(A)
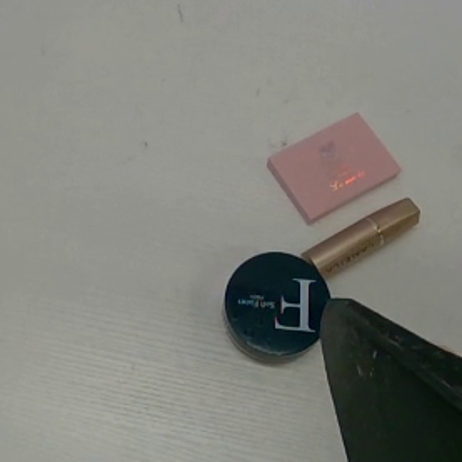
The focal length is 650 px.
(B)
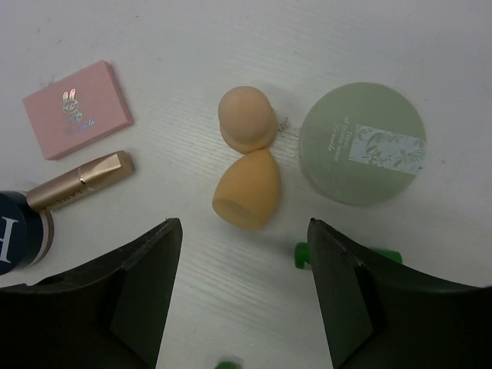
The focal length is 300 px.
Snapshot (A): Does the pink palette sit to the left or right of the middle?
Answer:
right
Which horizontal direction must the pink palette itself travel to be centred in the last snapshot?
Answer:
right
